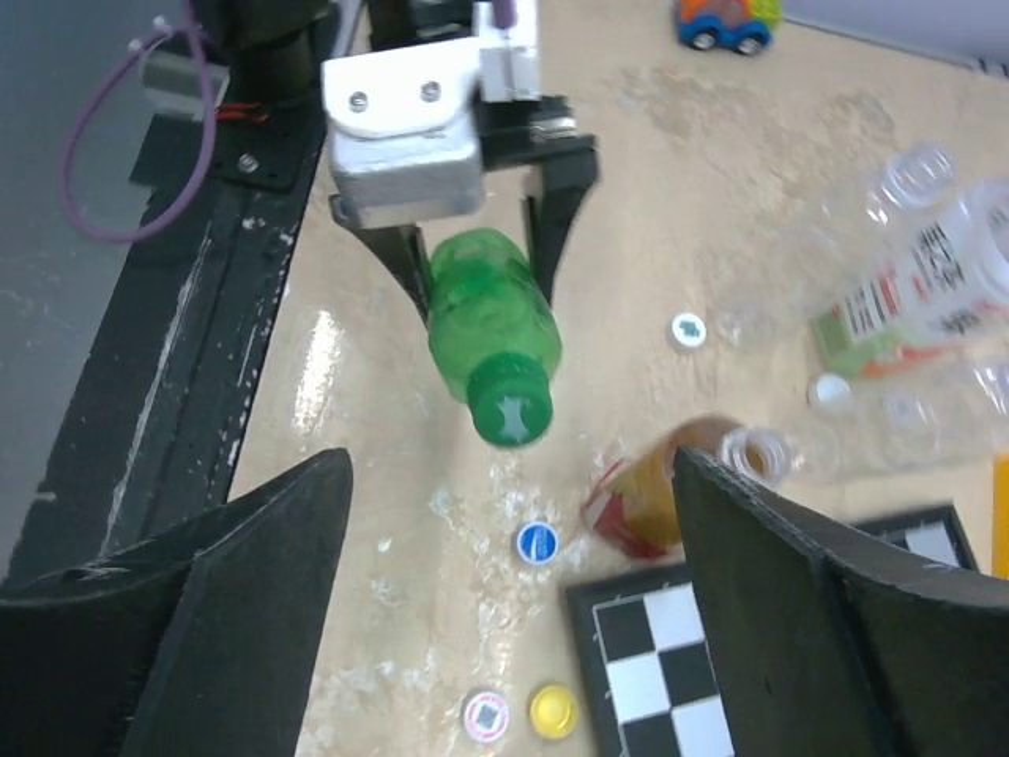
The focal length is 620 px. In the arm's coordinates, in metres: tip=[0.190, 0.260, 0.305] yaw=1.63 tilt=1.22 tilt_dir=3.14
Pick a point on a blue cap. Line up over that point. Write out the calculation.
Blue cap: pixel (538, 543)
Spot straight below the gripper: (440, 556)
Offset right in the picture ~ 0.065 m
Offset up in the picture ~ 0.009 m
Picture right, in the arm's axes = (cos(yaw), sin(yaw)) = (cos(1.63), sin(1.63)) = (-0.059, 0.998)
Picture up, in the arm's axes = (-sin(yaw), cos(yaw)) = (-0.998, -0.059)
Move = offset right * picture right + offset up * picture up = 0.065 * (-0.059, 0.998) + 0.009 * (-0.998, -0.059) = (-0.013, 0.064) m
New position = tip + move = (0.190, 0.260) + (-0.013, 0.064) = (0.177, 0.324) m
Distance to move = sqrt((-0.013)**2 + 0.064**2) = 0.065 m
Already lined up (within 0.02 m)? 0.065 >= 0.02, so no
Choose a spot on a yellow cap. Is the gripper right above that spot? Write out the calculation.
Yellow cap: pixel (552, 708)
Spot straight below the gripper: (440, 556)
Offset right in the picture ~ 0.076 m
Offset up in the picture ~ -0.095 m
Picture right, in the arm's axes = (cos(yaw), sin(yaw)) = (cos(1.63), sin(1.63)) = (-0.059, 0.998)
Picture up, in the arm's axes = (-sin(yaw), cos(yaw)) = (-0.998, -0.059)
Move = offset right * picture right + offset up * picture up = 0.076 * (-0.059, 0.998) + (-0.095) * (-0.998, -0.059) = (0.090, 0.081) m
New position = tip + move = (0.190, 0.260) + (0.090, 0.081) = (0.280, 0.341) m
Distance to move = sqrt(0.090**2 + 0.081**2) = 0.121 m
Lined up (within 0.02 m)? 0.121 >= 0.02, so no
